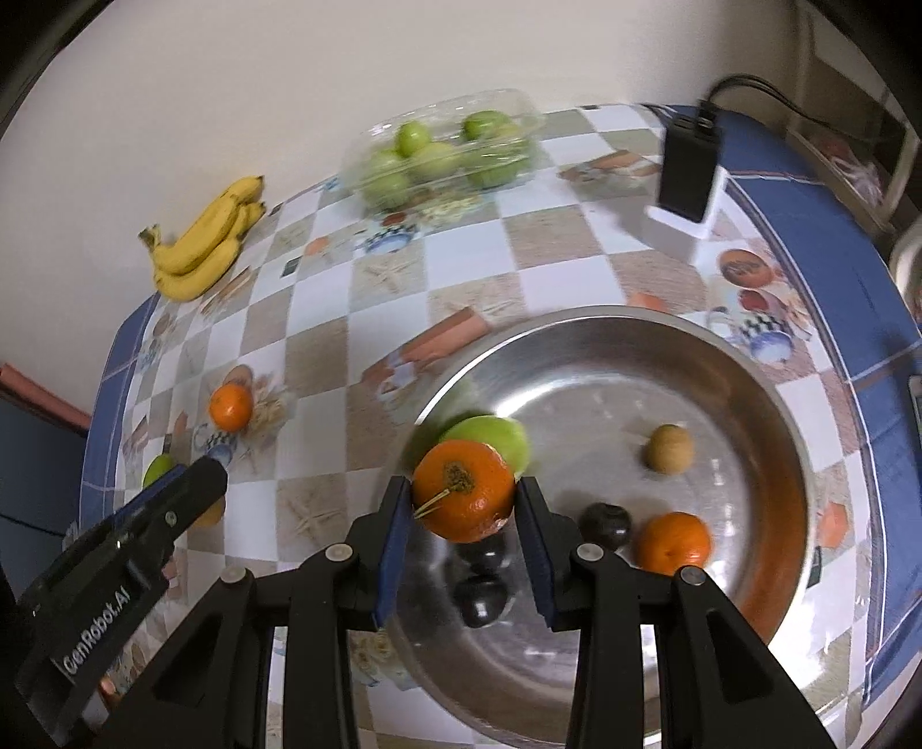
Q: What's the camera's distance to the orange near x=475, y=484? I need it in centimetres.
A: about 10.7 centimeters
Q: What's the orange near x=475, y=484's width? I need it in centimetres.
A: about 3.3 centimeters
Q: I want to know how far the small tan round fruit near x=670, y=448 is from the camera. I need it in centimetres.
A: about 14.8 centimeters
Q: What's the spatial distance between the steel bowl near x=590, y=381 and the small tan round fruit near x=670, y=448? I need it in centimetres.
A: about 6.0 centimeters
Q: Report the depth value at the steel bowl near x=590, y=381. I need it in centimetres.
A: about 18.9 centimeters
